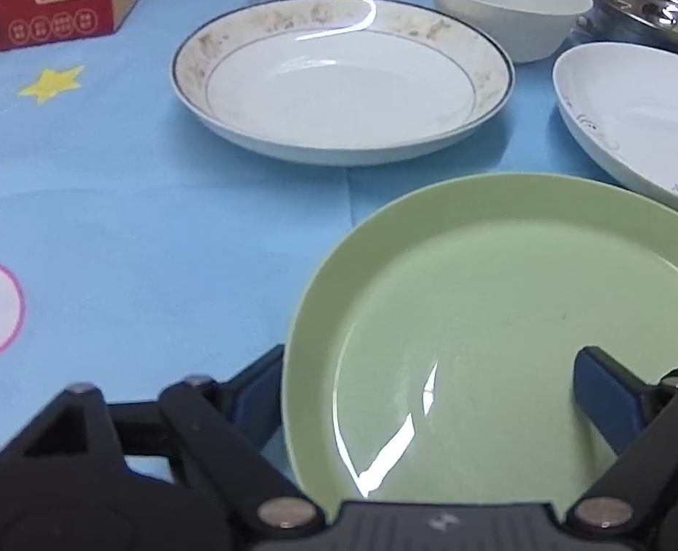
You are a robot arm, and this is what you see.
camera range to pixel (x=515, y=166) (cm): 24
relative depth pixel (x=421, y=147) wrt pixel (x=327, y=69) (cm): -8
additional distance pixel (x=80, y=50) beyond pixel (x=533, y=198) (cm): 12
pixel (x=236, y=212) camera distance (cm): 21
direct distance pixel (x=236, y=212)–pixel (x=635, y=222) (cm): 16
